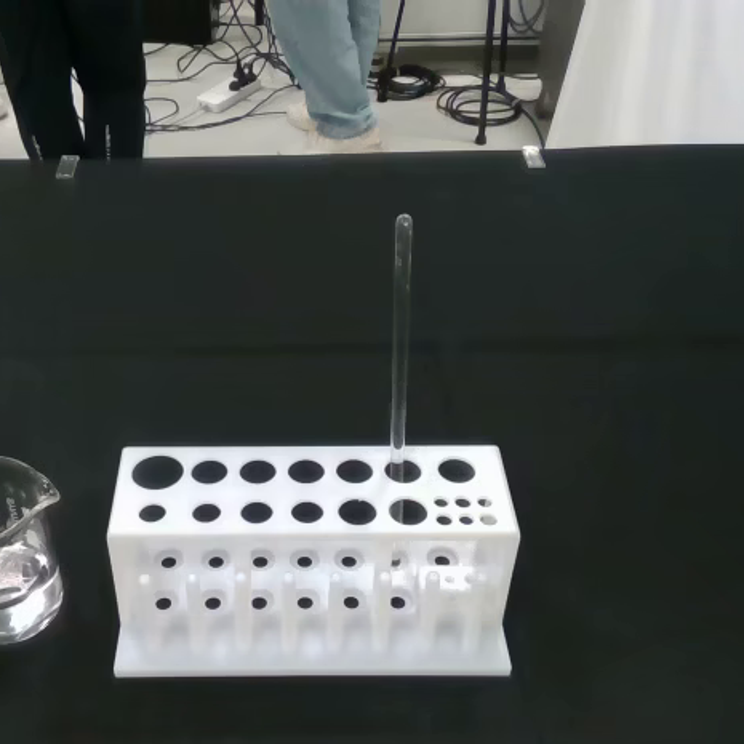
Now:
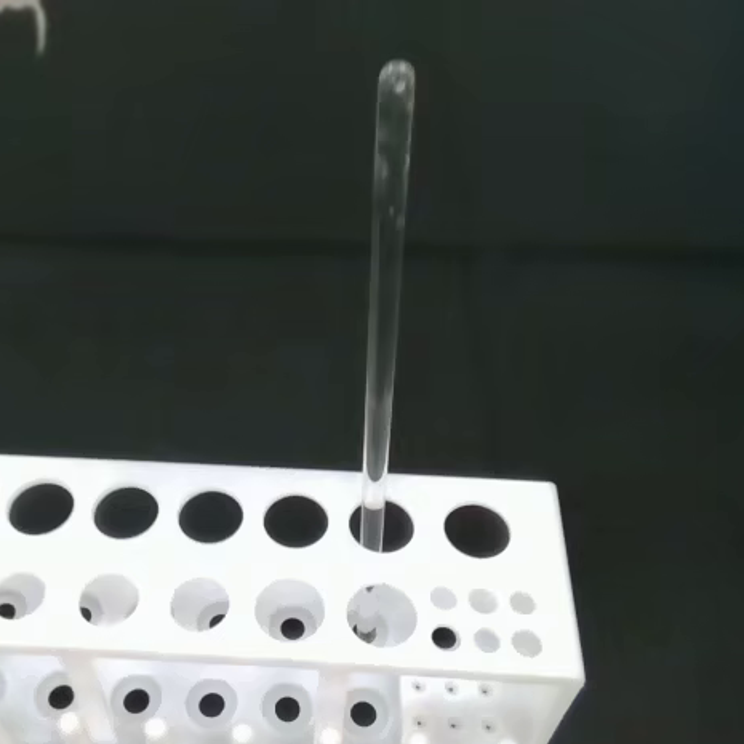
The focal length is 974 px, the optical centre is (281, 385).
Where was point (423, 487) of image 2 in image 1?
[424, 451]
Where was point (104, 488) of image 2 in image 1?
[243, 461]
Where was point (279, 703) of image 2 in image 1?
[345, 600]
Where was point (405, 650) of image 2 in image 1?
[422, 526]
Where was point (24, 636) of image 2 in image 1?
[214, 529]
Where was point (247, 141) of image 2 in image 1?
[281, 287]
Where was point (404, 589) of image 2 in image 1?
[418, 500]
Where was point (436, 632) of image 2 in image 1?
[438, 518]
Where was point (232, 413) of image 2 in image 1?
hidden
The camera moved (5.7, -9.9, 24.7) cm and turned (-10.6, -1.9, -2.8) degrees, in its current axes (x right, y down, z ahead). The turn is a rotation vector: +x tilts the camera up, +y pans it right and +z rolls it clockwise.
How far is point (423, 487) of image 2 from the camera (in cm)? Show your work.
In image 1: (424, 451)
Lens distortion: small
Corrected for the turn = (424, 451) rotated by (10.6, 1.9, 2.8) degrees = (459, 278)
Parallax in y = 278 - 487 = -209 px
Pixels from centre = 278 - 385 = -107 px
Depth = (focal length × move down - pixels from centre × move ahead) / parallax = (974 × (-9.9) - (-107) × 24.7) / (-209) = (-9642.6 - (-2642.9)) / (-209) = -6999.7 / (-209) = 33.5 cm
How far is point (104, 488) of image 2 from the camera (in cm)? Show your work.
In image 1: (243, 461)
Lens distortion: small
Corrected for the turn = (243, 461) rotated by (10.6, 1.9, 2.8) degrees = (276, 279)
Parallax in y = 279 - 488 = -209 px
Pixels from centre = 279 - 385 = -106 px
Depth = (focal length × move down - pixels from centre × move ahead) / parallax = (974 × (-9.9) - (-106) × 24.7) / (-209) = (-9642.6 - (-2618.2)) / (-209) = -7024.4 / (-209) = 33.6 cm
